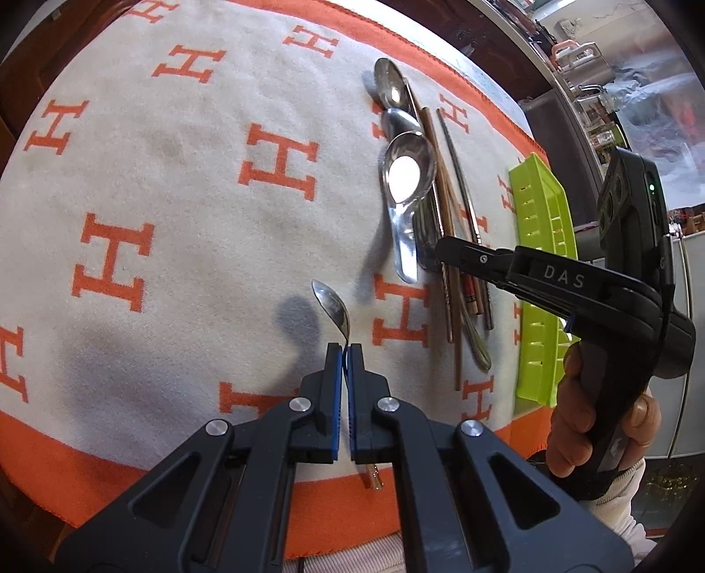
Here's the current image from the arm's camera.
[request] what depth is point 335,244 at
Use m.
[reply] 0.154 metres
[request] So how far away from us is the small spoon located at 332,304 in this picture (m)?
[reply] 0.127 metres
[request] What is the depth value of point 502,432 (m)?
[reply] 0.207 metres
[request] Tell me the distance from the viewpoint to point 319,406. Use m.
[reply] 0.078 metres
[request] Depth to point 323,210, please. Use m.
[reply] 0.154 metres
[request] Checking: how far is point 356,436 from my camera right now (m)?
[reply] 0.069 metres
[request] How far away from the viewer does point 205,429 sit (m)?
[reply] 0.062 metres
